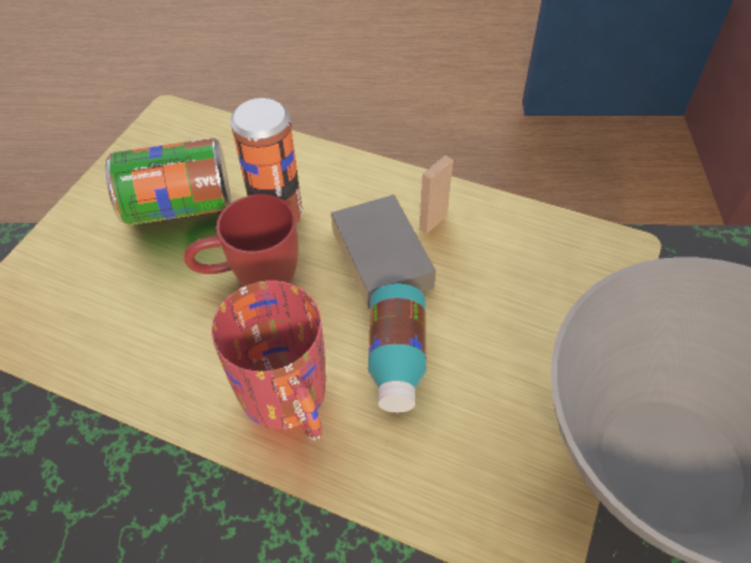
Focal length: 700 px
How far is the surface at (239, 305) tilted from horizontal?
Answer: 90°
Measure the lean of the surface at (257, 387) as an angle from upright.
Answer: 1°
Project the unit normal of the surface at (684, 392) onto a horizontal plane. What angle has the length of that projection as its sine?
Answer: 57°
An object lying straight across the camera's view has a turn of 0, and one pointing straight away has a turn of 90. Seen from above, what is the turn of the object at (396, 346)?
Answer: 88°
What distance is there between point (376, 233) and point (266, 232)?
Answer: 0.11 metres
